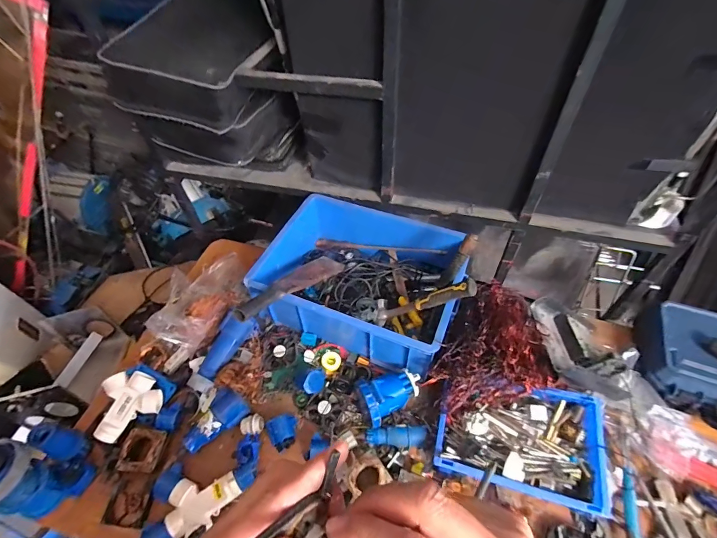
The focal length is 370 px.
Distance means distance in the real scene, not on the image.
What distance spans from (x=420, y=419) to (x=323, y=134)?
2.480 feet

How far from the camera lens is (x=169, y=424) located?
0.84m

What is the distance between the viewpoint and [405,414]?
2.818 feet

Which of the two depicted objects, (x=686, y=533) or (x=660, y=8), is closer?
(x=660, y=8)

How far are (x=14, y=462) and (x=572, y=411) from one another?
1084 mm

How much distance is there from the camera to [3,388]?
1.15m

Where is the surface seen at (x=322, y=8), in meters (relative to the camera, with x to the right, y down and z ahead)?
(-0.075, -0.543, 0.773)

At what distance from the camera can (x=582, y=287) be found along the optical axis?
1386mm

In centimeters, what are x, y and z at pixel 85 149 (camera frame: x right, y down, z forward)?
(-162.4, -71.2, 220.6)

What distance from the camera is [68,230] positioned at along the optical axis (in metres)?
1.84

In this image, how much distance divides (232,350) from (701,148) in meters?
1.13

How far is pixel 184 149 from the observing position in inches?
44.36

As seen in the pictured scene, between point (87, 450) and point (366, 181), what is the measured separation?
3.099 feet

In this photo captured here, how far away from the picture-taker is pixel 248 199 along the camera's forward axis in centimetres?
204.0

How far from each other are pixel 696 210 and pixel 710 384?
39.4 cm

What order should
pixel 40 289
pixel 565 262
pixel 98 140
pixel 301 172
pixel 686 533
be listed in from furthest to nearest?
pixel 98 140
pixel 40 289
pixel 565 262
pixel 301 172
pixel 686 533

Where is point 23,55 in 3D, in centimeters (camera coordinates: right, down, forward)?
(-114.7, -73.0, 127.1)

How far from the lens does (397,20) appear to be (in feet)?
2.34

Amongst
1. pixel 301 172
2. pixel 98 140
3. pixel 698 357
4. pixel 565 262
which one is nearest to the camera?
pixel 698 357

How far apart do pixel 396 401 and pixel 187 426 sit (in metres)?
0.49

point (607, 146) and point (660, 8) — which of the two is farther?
point (607, 146)

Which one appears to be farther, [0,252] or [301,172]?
[0,252]

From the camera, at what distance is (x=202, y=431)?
2.656 ft
